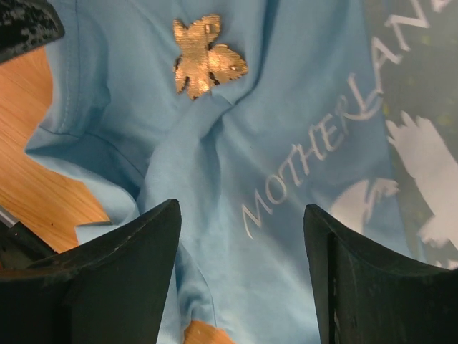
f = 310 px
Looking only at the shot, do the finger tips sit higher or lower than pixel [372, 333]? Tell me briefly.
In the shot, the finger tips appear higher than pixel [372, 333].
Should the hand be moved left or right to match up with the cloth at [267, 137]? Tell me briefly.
Looks like right.
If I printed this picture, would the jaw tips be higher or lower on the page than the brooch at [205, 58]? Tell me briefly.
The jaw tips are lower in the picture.
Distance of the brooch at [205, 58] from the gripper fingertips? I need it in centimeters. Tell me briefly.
It measures 8.0cm.
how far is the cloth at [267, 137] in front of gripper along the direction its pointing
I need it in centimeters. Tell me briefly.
3.7cm along the approach axis.
